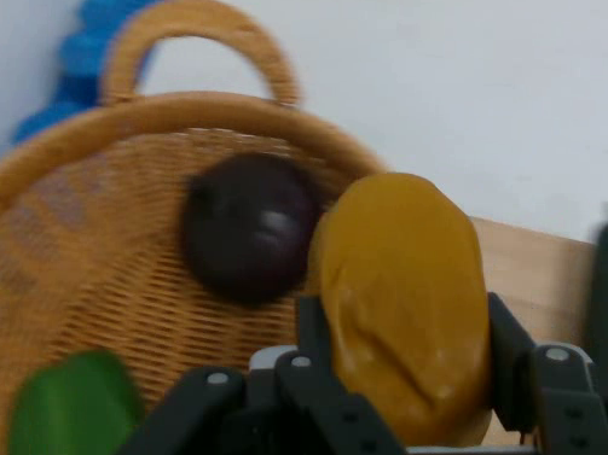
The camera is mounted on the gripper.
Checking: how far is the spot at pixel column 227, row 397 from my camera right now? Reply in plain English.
0.133 m, roughly.
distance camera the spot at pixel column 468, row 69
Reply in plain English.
Maybe 0.504 m.
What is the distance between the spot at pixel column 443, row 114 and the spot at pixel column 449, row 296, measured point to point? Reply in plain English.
It's about 0.331 m.
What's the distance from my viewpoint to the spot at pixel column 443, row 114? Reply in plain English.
0.488 m or so.
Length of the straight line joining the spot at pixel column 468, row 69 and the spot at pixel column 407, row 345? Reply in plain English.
approx 0.375 m
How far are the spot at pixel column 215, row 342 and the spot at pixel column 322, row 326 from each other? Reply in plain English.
About 0.171 m.
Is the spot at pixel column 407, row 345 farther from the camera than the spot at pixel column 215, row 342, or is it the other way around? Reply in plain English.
The spot at pixel column 215, row 342 is more distant.
